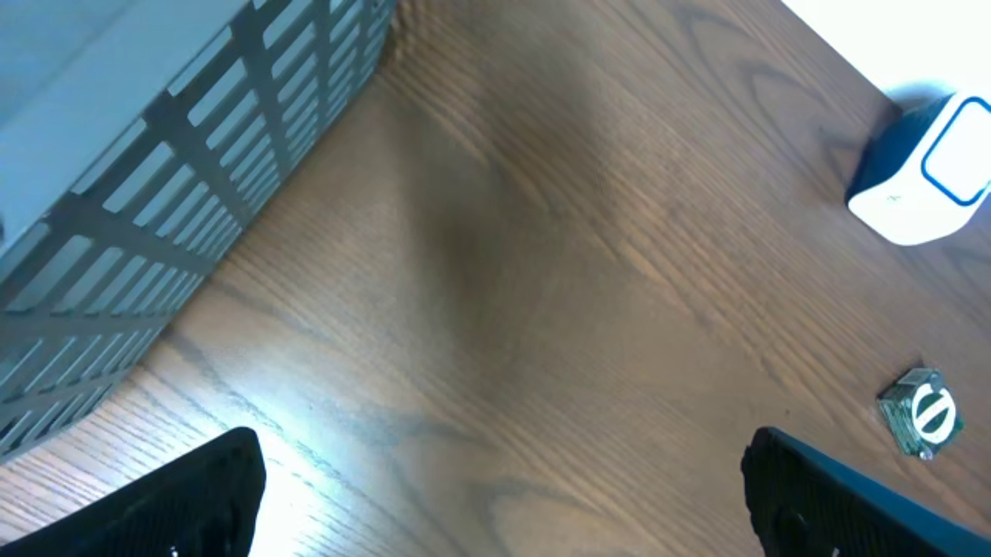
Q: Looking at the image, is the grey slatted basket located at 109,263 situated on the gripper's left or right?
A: left
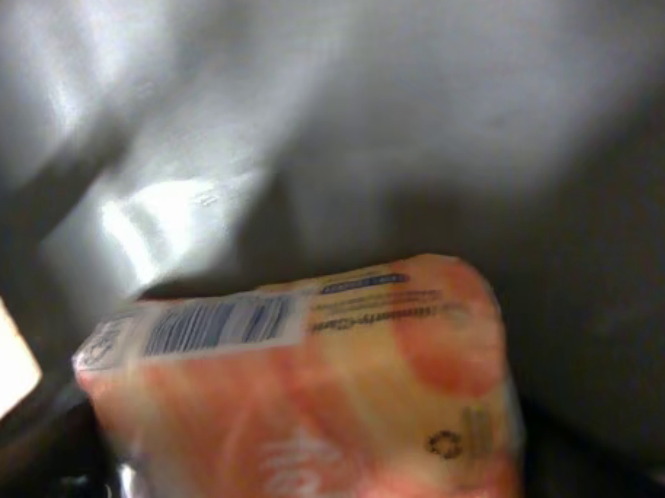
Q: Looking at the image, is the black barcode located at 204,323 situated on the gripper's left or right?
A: left
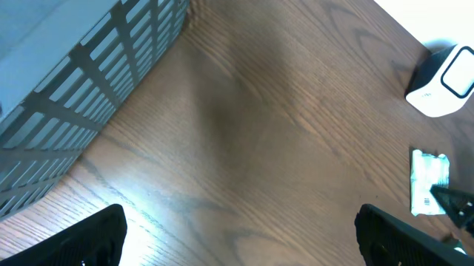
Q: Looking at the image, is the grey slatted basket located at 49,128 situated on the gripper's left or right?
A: left
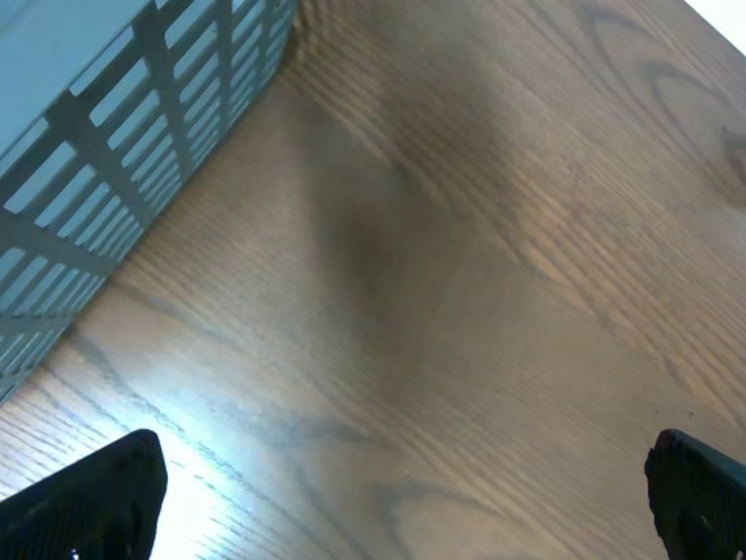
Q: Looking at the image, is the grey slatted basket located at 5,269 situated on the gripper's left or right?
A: left
